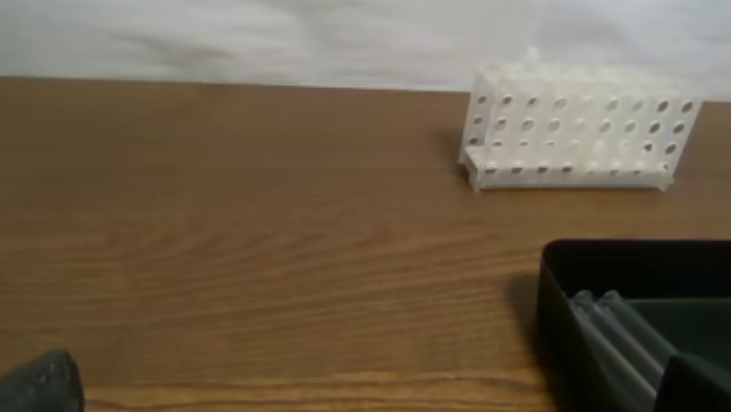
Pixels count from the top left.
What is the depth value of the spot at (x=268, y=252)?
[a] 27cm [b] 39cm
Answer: b
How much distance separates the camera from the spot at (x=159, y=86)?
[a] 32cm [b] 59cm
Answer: b
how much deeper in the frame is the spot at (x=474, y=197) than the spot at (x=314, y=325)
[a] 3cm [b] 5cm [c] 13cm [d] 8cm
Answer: c
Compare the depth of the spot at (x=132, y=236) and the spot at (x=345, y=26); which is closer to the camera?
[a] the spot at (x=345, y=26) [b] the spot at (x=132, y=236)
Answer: b
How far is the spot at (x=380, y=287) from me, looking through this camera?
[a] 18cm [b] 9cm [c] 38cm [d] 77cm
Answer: c
